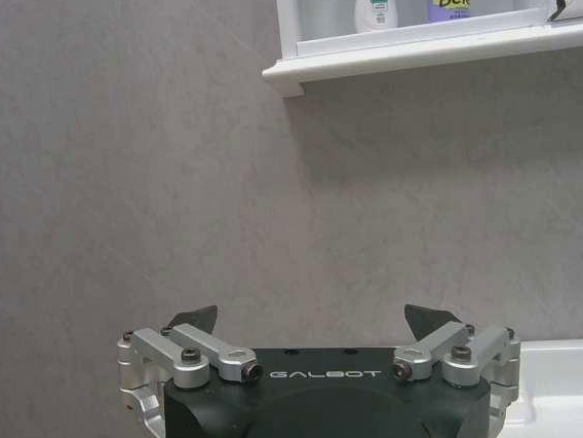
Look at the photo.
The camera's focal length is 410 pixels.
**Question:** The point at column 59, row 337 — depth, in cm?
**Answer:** roughly 65.1 centimetres

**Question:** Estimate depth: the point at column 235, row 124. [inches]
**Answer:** roughly 22.1 inches

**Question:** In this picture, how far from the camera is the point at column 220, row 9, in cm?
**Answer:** roughly 54.1 centimetres

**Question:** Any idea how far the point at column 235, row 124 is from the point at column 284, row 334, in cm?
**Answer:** roughly 31.2 centimetres

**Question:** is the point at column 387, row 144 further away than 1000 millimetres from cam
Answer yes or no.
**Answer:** no

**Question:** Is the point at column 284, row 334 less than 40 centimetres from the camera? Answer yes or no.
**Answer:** no

